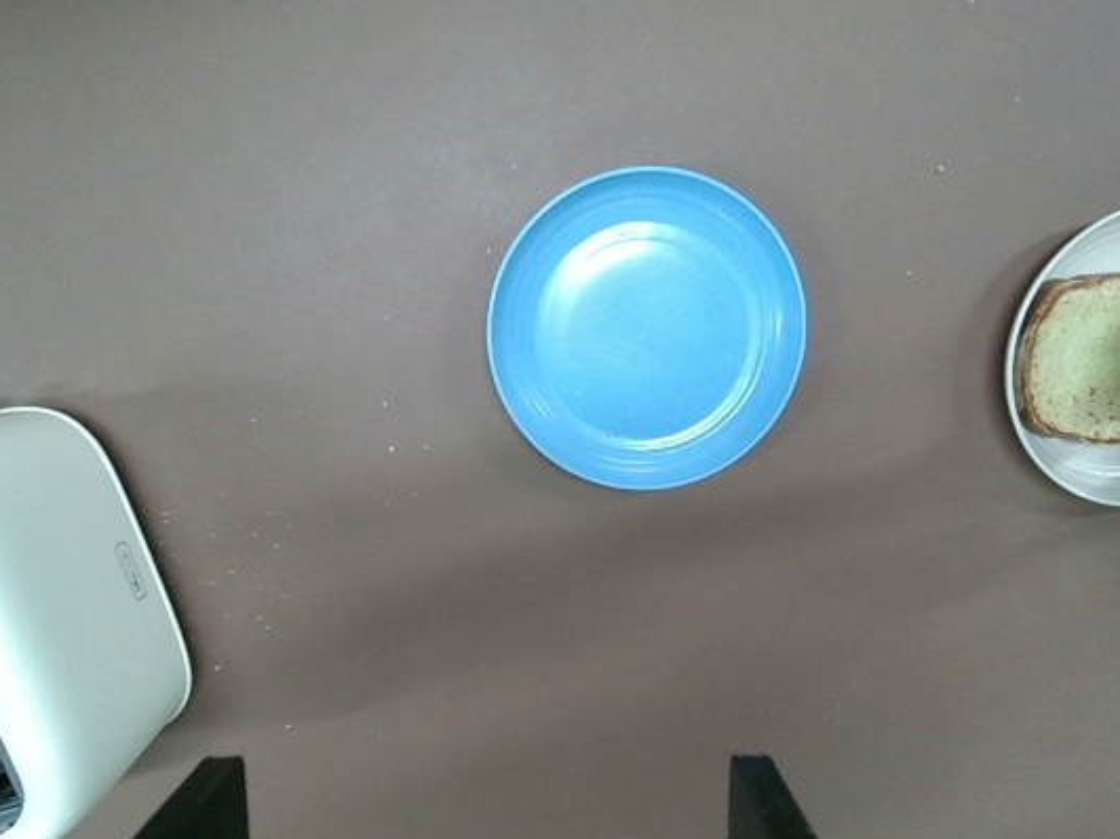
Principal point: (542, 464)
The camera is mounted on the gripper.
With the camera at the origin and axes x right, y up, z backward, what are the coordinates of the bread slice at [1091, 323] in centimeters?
(34.5, 8.9, -50.9)

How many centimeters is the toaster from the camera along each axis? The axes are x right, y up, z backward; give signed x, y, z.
(-25.4, -9.7, -39.9)

